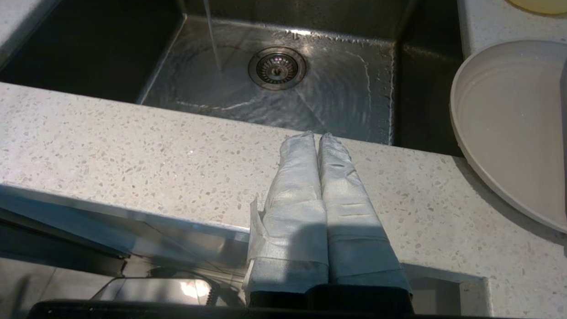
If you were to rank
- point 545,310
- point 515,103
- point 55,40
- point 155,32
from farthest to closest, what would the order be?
point 155,32 > point 55,40 > point 515,103 > point 545,310

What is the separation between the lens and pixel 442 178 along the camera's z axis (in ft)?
0.796

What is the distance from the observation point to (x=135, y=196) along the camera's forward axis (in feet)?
0.772

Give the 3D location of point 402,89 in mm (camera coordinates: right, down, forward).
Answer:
(217, -128, 535)

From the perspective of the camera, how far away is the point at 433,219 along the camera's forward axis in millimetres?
227

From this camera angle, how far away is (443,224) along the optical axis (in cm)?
22.5

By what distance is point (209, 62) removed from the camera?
613 mm

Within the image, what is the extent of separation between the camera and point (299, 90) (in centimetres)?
57.8

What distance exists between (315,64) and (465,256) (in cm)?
48.2

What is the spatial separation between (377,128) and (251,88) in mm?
254

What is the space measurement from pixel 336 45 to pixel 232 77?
235mm

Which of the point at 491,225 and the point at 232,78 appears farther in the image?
the point at 232,78

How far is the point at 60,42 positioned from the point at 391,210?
0.450m

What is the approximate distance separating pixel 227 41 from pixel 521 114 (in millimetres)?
549

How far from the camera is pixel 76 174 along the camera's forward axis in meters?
0.245

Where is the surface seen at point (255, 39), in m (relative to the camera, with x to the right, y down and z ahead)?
(-0.062, -0.263, 0.641)

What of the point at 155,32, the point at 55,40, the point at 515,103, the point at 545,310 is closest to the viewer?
the point at 545,310

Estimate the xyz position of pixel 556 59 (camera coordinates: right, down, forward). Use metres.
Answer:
(0.266, -0.098, 0.282)

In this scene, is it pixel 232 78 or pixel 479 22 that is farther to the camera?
pixel 232 78

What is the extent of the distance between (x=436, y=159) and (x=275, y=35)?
19.70 inches

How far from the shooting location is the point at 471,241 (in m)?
0.218

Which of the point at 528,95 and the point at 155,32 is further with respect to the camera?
the point at 155,32

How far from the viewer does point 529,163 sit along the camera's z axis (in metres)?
0.245
